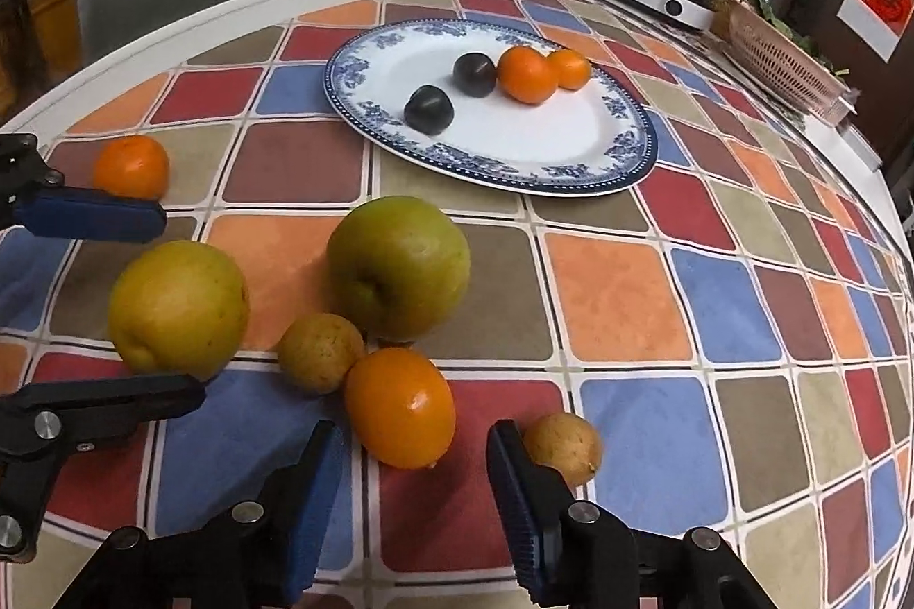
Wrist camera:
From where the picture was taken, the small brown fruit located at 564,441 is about 4.7 inches away.
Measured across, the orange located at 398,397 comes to 1.2 inches.
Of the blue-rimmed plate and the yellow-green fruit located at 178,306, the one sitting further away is the blue-rimmed plate.
